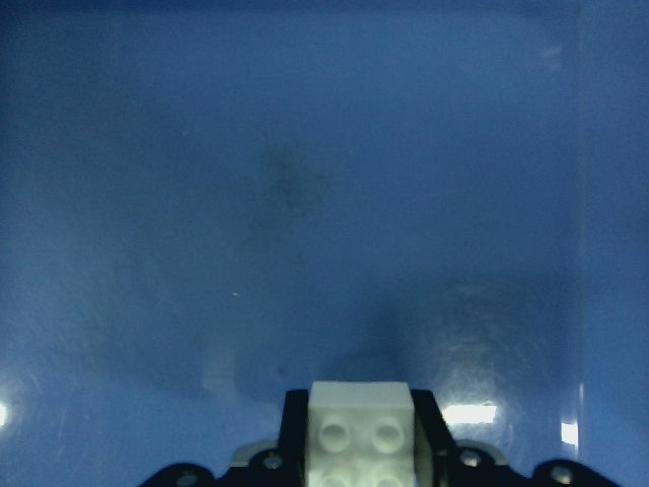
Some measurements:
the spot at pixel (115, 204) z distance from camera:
16.4 centimetres.
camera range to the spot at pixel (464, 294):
17.1 centimetres.
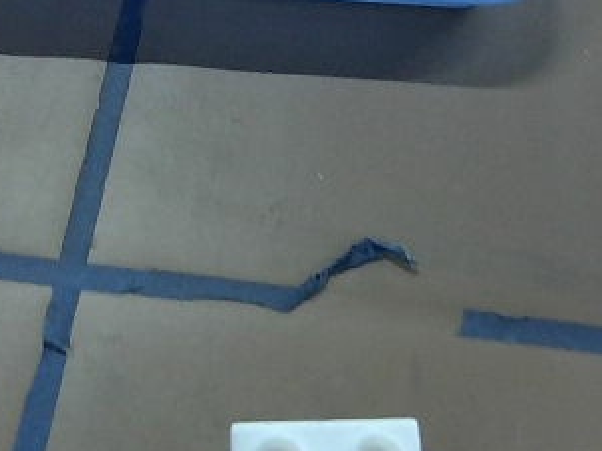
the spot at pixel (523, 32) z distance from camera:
37.9 centimetres.
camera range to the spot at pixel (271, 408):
30.0 centimetres.
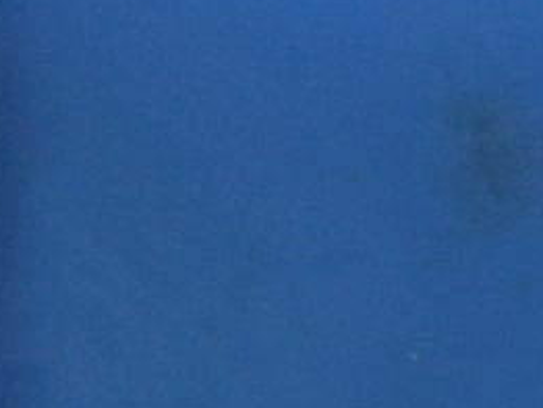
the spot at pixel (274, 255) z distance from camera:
20.0 centimetres.
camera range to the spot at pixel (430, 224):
19.5 centimetres.
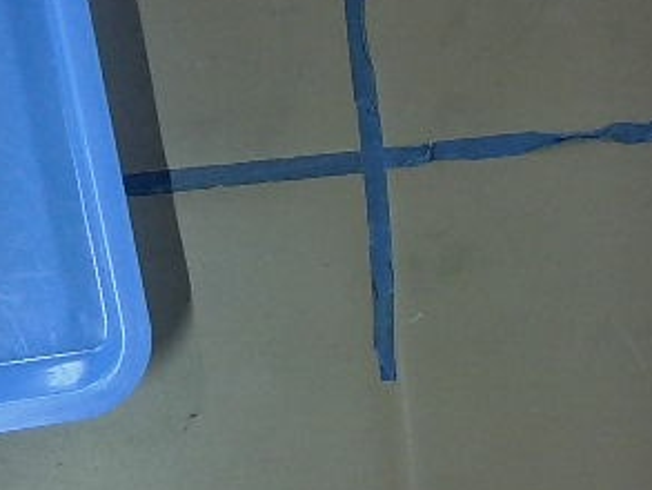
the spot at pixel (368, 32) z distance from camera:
45.1 centimetres.
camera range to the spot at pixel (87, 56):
42.5 centimetres.
